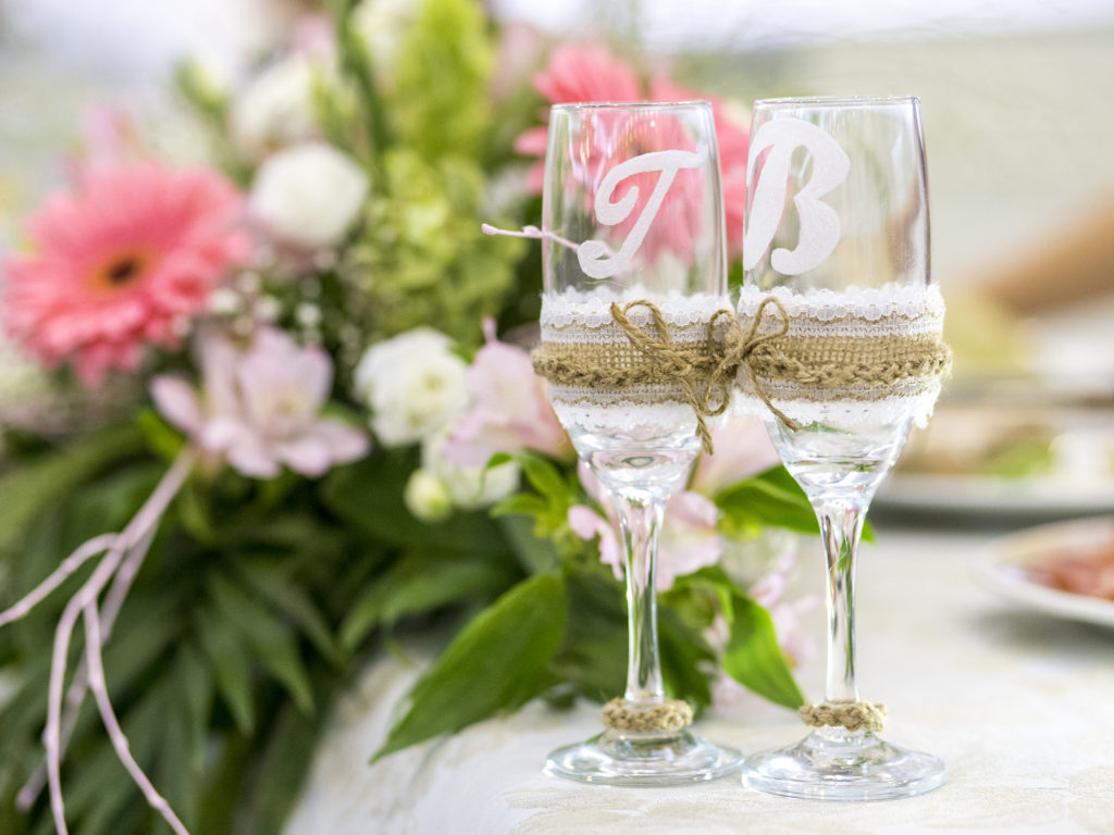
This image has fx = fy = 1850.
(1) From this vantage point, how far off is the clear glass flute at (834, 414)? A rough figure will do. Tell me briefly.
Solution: 19 inches from the camera.
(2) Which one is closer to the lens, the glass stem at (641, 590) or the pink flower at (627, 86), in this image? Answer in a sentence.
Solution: The glass stem is closest.
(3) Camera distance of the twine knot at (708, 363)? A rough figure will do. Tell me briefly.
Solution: Roughly 20 inches from the viewpoint.
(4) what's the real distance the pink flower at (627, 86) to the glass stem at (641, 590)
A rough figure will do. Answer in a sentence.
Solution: The distance is about 8 inches.
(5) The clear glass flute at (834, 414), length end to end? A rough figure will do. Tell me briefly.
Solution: Around 7 inches long.
